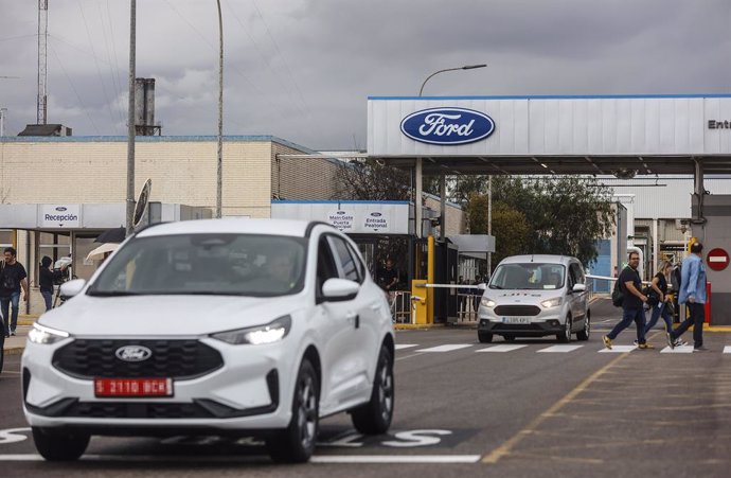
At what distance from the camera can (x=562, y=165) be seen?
4794 centimetres

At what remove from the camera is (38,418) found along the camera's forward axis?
10047 millimetres

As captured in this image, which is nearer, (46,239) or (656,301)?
(656,301)

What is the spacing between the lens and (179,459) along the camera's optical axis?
10.9 meters

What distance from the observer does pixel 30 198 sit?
55.5m

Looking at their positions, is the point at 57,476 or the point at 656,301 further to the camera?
the point at 656,301

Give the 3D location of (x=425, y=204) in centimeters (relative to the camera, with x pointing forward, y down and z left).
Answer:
(7125, -160, -275)

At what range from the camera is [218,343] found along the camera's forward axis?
979 cm

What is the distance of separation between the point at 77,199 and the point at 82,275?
364cm

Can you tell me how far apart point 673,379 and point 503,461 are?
9107 mm

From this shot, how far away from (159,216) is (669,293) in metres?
10.6

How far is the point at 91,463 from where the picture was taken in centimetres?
1069

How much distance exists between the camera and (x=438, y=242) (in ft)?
152

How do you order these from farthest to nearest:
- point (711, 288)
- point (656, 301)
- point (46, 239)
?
point (46, 239), point (711, 288), point (656, 301)

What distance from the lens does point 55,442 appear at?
34.9 feet

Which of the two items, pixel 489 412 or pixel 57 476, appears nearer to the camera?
pixel 57 476

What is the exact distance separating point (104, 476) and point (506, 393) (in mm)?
7704

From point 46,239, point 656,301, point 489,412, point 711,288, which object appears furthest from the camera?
point 46,239

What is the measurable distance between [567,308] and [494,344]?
1647 millimetres

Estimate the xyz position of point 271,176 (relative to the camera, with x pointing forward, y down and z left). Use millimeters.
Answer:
(54375, -2189, 3283)

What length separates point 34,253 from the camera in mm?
54969

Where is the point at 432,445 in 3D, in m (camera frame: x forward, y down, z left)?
(11.66, 1.55, -0.51)

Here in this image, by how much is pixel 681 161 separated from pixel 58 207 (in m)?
19.6
